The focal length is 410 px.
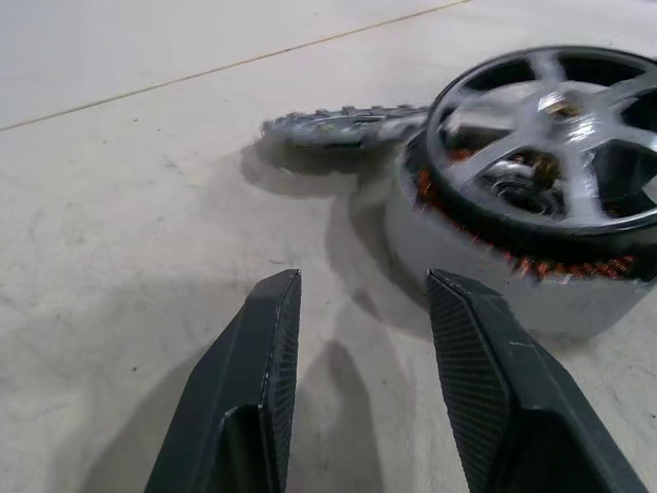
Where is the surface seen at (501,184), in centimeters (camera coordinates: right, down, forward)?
(5.1, -1.9, 11.7)

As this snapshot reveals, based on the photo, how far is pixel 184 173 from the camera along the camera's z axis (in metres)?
0.17

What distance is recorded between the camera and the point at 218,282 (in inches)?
5.11

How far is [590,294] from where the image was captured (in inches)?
4.04

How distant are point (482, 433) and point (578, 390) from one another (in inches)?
0.75

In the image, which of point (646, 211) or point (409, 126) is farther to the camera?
point (409, 126)

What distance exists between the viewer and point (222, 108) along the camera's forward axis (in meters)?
0.21

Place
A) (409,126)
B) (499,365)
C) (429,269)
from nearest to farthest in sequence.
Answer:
(499,365), (429,269), (409,126)

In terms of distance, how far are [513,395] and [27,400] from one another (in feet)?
0.36

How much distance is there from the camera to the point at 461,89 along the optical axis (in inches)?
5.79

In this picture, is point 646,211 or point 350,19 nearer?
point 646,211

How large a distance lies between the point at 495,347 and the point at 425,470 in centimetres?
3.5

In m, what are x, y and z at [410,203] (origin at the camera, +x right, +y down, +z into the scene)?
(0.026, -0.014, 0.125)

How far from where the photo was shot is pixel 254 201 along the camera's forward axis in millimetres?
158

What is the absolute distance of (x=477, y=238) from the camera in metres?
0.11

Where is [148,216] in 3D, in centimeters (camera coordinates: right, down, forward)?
(-6.6, -1.2, 15.0)

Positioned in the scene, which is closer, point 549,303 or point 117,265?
point 549,303

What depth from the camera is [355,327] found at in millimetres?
116

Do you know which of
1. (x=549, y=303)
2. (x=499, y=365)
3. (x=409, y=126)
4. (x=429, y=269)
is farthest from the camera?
(x=409, y=126)

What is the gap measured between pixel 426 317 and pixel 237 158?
109 millimetres

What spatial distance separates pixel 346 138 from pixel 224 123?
0.07 m

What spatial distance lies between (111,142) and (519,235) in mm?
174

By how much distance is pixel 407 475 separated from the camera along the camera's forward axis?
86 millimetres
